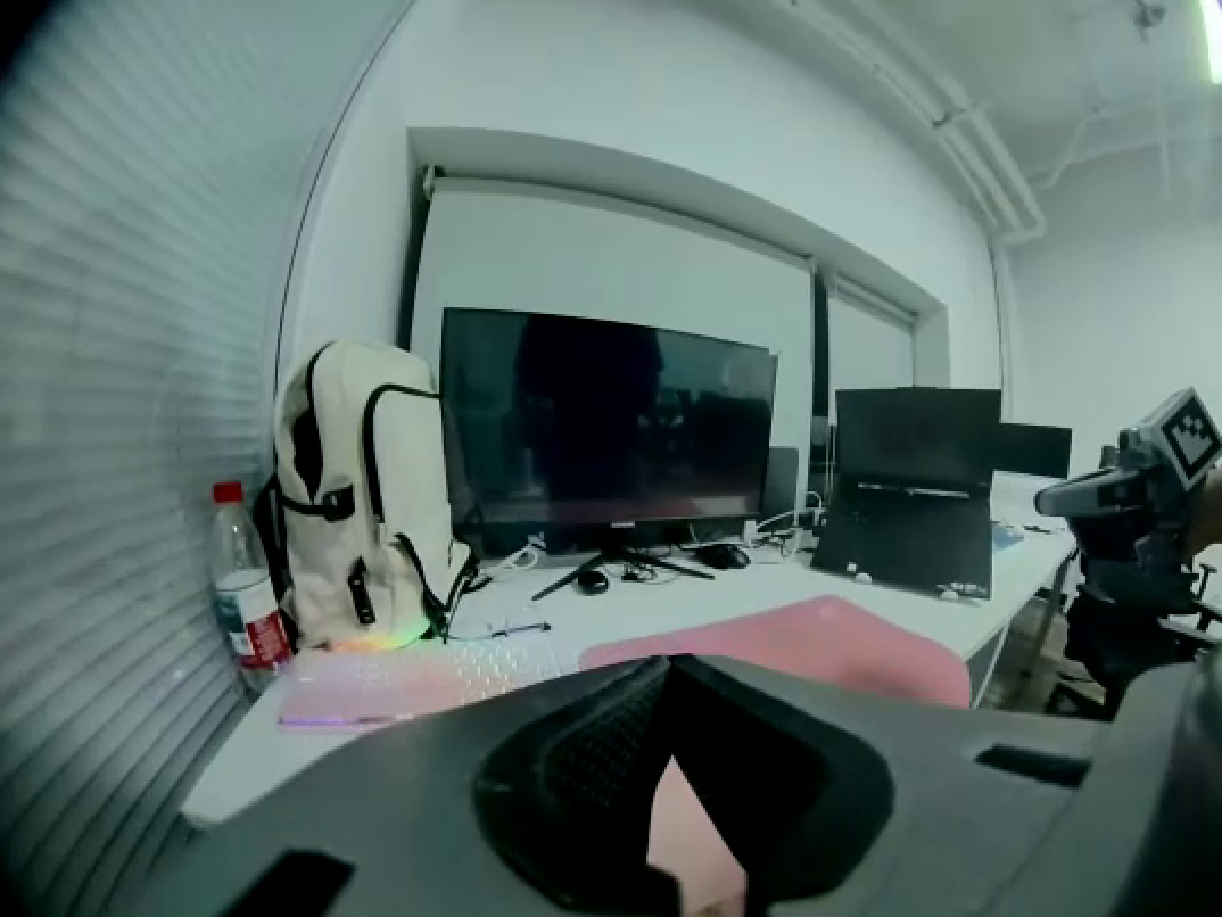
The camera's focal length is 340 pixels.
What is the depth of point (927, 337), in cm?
145.6
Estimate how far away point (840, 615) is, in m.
0.496
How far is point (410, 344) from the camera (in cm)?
70.2
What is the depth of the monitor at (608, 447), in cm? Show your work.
Actual size ~ 35.8 cm
Opposite edges: (608, 321), (608, 526)
Size in the image = 526 - 321 = 205 px
Distance from the camera = focal length * actual size / size in the image = 340 * 35.8 / 205 = 59.4 cm
